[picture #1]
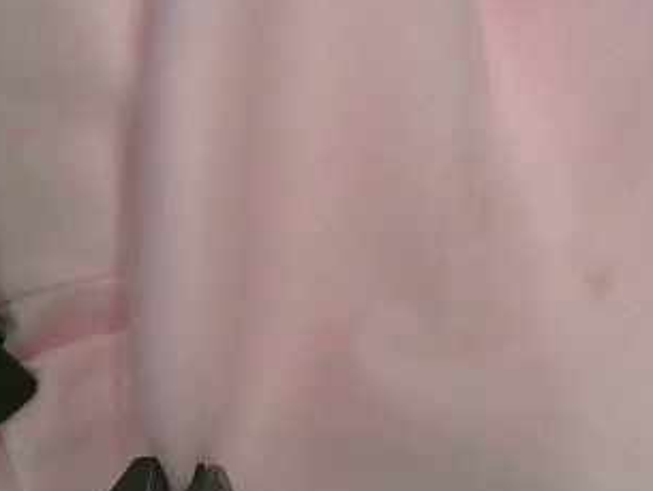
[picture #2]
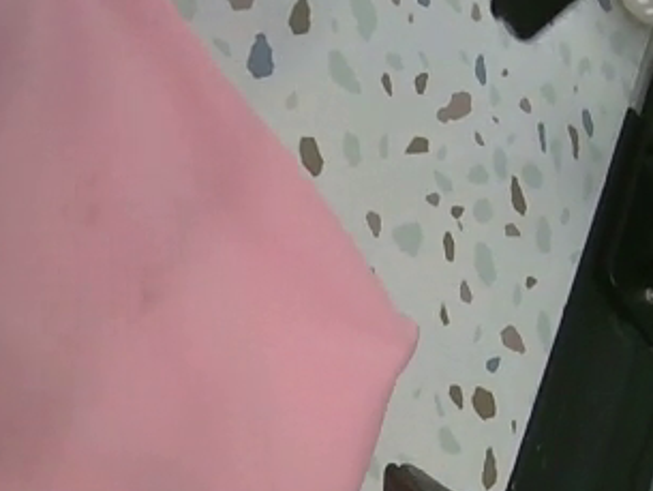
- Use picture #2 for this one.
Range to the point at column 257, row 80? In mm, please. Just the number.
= 323
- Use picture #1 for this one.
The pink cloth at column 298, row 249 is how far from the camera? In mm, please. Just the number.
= 153
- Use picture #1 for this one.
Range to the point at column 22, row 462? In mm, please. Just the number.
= 153
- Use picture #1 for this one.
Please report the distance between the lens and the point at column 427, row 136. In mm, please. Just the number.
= 155
